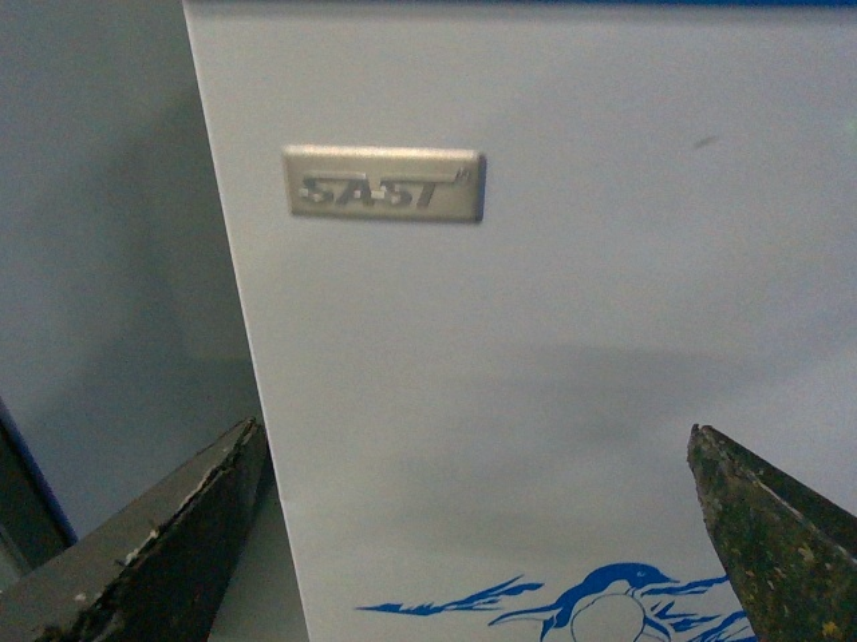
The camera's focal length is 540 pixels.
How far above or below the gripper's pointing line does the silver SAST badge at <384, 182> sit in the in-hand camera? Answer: Approximately 2.1 centimetres up.
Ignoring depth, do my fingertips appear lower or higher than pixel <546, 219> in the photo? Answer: In the photo, the fingertips appear lower than pixel <546, 219>.
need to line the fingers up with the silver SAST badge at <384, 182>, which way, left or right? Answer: My answer: left.
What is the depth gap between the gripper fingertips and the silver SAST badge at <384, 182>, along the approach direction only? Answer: Still 10.8 centimetres.
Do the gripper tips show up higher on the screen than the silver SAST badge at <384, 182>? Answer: No.
